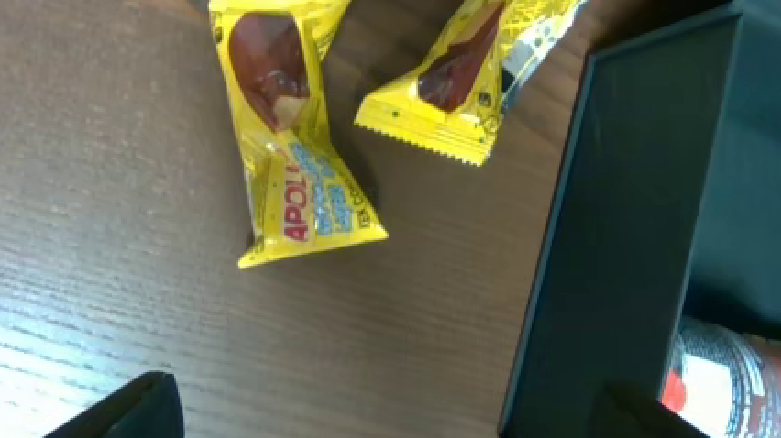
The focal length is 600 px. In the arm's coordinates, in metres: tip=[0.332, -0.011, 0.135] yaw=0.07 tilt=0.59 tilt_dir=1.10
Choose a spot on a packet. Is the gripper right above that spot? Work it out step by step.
Packet: at (275, 11)
Where the gripper would land: (255, 295)
Error right in the image ≈ 0.001 m
Error up in the image ≈ 0.104 m
Image right, in the arm's axes = (cos(yaw), sin(yaw)) = (cos(0.07), sin(0.07)) = (0.998, 0.070)
Image up, in the arm's axes = (-sin(yaw), cos(yaw)) = (-0.070, 0.998)
Move = error right × image right + error up × image up = 0.001 × (0.998, 0.070) + 0.104 × (-0.070, 0.998) = (-0.006, 0.104) m
New position = tip + move = (0.332, -0.011) + (-0.006, 0.104) = (0.326, 0.093) m
Distance to move = √((-0.006)² + 0.104²) = 0.104 m
Lined up (within 0.02 m)? 0.104 ≥ 0.02, so no
